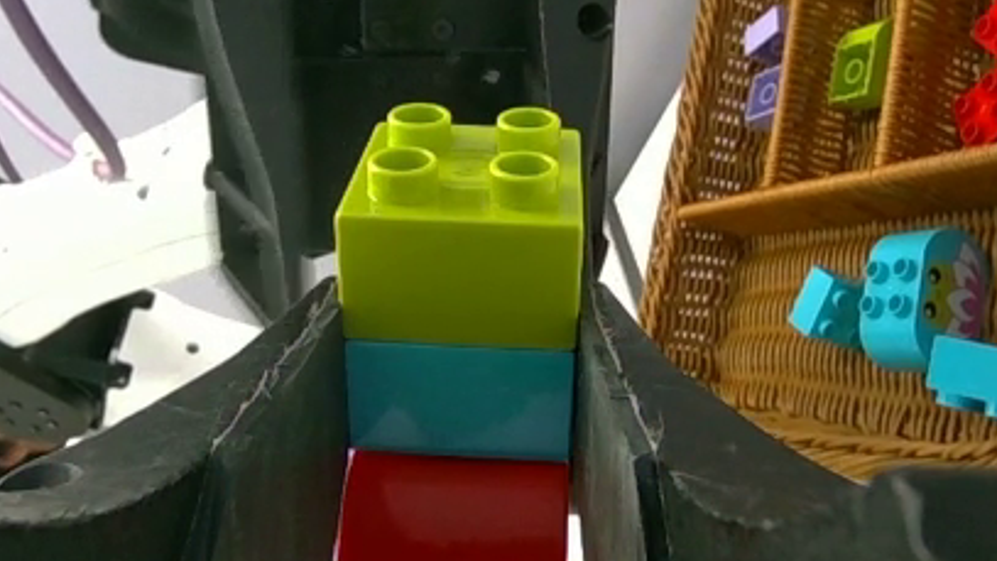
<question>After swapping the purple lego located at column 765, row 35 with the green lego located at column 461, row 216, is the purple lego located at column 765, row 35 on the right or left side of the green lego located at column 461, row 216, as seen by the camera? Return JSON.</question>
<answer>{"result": "left"}</answer>
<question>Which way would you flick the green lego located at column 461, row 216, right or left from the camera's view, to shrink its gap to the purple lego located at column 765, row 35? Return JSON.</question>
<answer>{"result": "right"}</answer>
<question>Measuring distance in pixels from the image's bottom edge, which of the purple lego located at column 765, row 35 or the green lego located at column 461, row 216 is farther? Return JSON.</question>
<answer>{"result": "the purple lego"}</answer>
